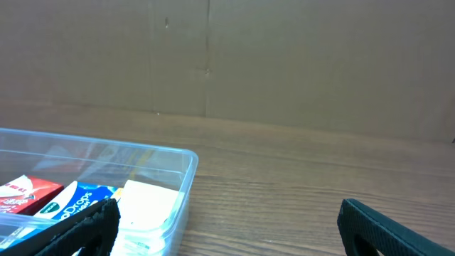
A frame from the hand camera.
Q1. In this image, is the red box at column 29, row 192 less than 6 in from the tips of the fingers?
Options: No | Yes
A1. No

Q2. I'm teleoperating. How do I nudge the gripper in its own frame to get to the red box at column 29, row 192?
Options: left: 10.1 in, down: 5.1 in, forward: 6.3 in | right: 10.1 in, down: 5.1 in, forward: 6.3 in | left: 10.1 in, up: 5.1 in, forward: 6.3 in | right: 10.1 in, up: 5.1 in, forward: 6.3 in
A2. left: 10.1 in, down: 5.1 in, forward: 6.3 in

